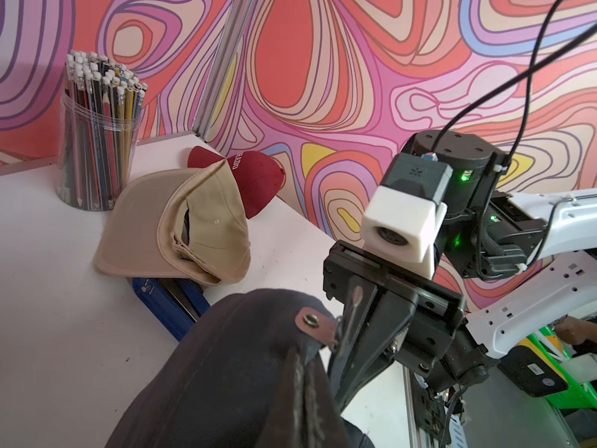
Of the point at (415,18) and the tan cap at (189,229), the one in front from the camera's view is the tan cap at (189,229).
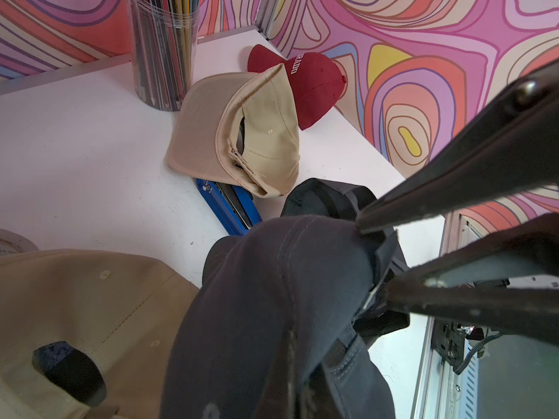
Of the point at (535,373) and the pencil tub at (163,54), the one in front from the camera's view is the pencil tub at (163,54).
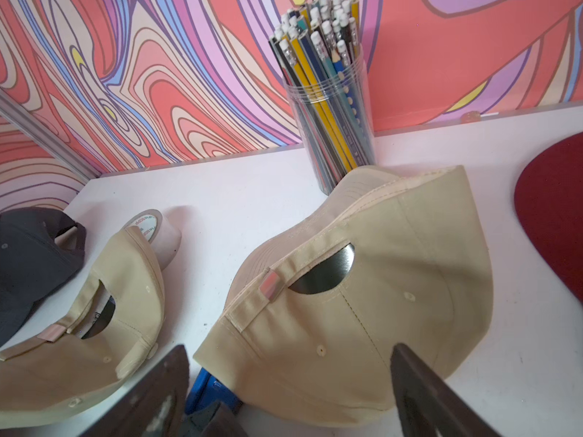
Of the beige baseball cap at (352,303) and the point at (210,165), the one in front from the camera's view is the beige baseball cap at (352,303).
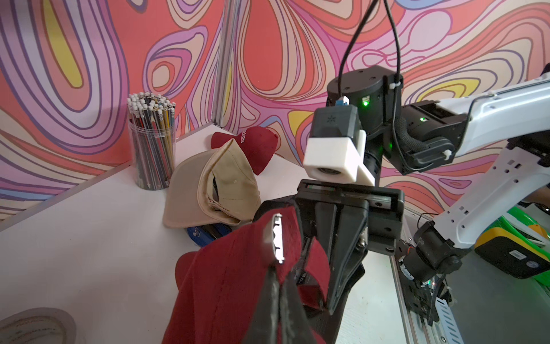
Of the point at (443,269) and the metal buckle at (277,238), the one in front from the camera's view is the metal buckle at (277,238).
